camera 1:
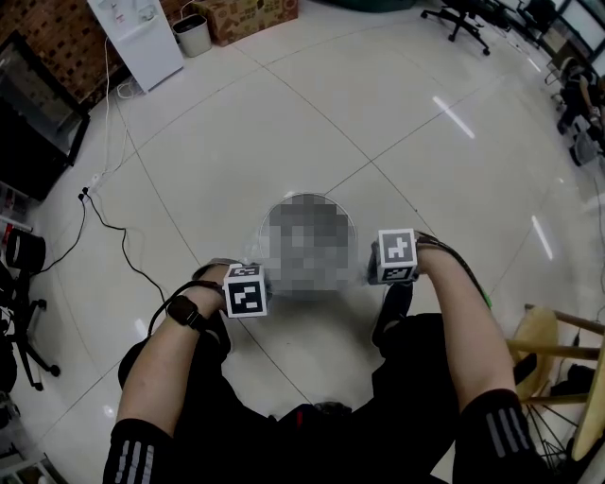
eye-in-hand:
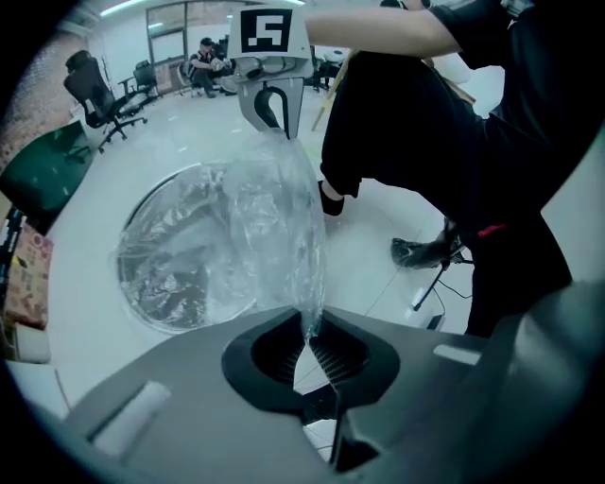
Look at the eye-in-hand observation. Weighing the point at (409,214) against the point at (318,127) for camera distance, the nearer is the point at (409,214).
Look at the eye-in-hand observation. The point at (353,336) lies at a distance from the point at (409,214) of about 860 mm.
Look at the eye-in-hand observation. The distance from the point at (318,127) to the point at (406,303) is 1306 mm.
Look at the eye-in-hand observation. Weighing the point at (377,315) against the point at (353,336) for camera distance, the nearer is the point at (353,336).
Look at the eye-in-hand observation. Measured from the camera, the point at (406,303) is 449 mm away.
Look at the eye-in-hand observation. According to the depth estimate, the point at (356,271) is 479 mm from the camera.
